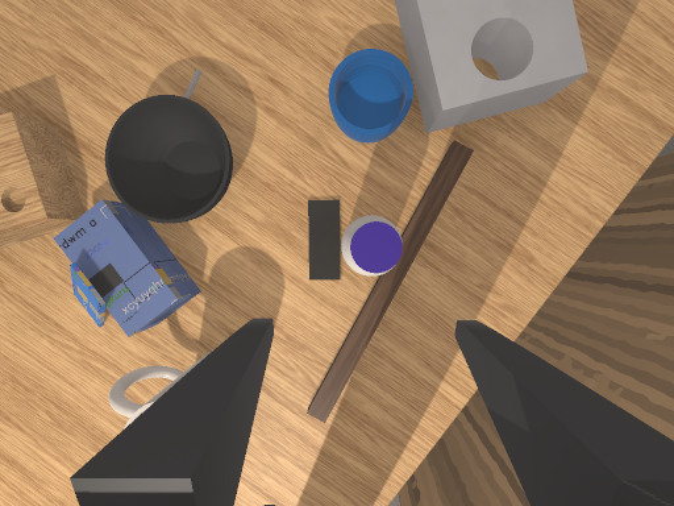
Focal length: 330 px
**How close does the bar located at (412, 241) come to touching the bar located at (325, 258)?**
31 mm.

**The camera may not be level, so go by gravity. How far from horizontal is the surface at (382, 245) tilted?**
0 degrees.

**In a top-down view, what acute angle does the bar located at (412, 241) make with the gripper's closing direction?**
63 degrees.

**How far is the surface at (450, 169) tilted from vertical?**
90 degrees.

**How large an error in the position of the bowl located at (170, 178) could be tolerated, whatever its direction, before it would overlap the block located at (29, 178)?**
63 mm.

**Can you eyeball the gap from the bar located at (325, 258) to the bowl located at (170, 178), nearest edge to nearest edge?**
71 mm.

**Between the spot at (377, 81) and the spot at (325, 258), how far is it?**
171 mm.

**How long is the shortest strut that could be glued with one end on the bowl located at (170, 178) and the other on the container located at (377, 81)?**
91 mm.

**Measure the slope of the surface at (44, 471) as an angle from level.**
0 degrees.

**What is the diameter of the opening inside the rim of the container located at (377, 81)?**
61 mm.

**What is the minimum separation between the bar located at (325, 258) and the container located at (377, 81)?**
56 mm.

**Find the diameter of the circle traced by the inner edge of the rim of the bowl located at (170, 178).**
99 mm.

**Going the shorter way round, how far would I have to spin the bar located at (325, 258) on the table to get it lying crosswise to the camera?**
89 degrees.

